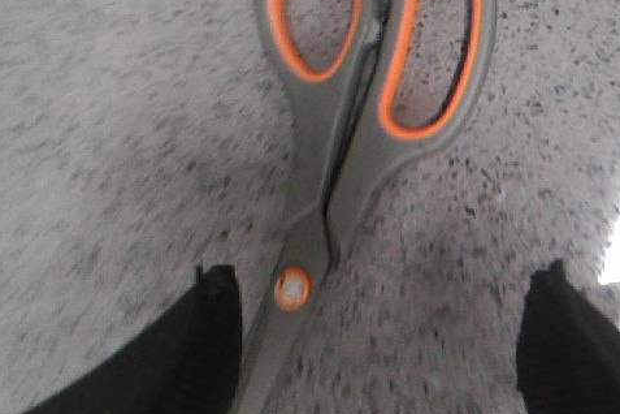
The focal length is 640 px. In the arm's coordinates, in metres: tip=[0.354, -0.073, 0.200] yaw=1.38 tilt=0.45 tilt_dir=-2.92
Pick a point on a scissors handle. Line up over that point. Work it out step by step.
Scissors handle: pixel (381, 145)
Where the gripper would land: (425, 254)
Error right in the picture ≈ -0.014 m
Error up in the picture ≈ 0.033 m
Picture right, in the arm's axes = (cos(yaw), sin(yaw)) = (cos(1.38), sin(1.38)) = (0.190, 0.982)
Picture up, in the arm's axes = (-sin(yaw), cos(yaw)) = (-0.982, 0.190)
Move = error right × picture right + error up × picture up = -0.014 × (0.190, 0.982) + 0.033 × (-0.982, 0.190) = (-0.035, -0.007) m
New position = tip + move = (0.354, -0.073) + (-0.035, -0.007) = (0.319, -0.080) m
Length of the move = √((-0.035)² + (-0.007)²) = 0.036 m
Lined up before the move (within 0.02 m)? 0.036 ≥ 0.02, so no
